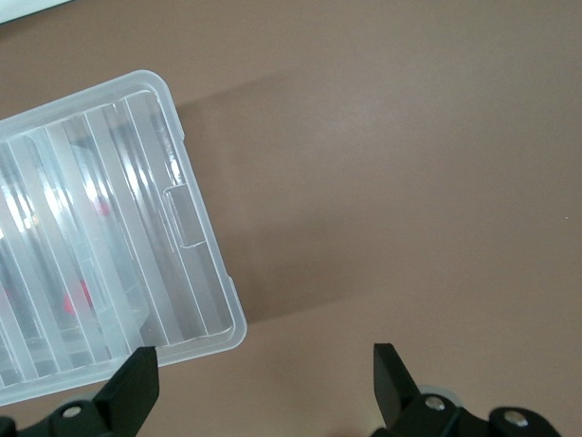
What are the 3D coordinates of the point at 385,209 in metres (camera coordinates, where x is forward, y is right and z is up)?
(0.649, 0.167, 0.015)

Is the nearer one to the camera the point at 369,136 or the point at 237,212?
the point at 369,136

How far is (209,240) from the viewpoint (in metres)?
0.494

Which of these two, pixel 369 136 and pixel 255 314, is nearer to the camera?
pixel 369 136

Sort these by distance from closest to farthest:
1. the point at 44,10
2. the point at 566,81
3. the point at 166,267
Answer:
the point at 166,267 → the point at 566,81 → the point at 44,10

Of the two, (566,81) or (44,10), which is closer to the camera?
(566,81)

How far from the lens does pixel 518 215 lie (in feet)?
2.068

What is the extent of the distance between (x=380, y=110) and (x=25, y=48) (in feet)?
2.132

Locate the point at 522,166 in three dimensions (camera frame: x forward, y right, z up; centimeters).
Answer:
(61.8, 39.3, 8.9)

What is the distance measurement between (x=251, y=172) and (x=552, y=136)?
0.512 m

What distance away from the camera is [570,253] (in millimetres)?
632

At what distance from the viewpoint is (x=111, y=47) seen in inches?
25.48

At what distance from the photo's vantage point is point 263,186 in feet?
2.173

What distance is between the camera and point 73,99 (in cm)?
47.8

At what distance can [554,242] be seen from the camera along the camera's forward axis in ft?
2.073

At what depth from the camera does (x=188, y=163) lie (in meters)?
0.487

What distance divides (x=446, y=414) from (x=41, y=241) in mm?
609

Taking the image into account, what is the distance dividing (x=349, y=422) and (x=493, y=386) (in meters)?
0.280

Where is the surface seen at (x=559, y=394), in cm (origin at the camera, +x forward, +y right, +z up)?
(67.2, 49.5, -32.5)

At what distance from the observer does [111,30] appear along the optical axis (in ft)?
2.108

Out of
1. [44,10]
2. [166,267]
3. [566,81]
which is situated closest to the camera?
[166,267]

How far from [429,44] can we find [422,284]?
0.413m

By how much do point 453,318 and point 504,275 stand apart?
4.67 inches
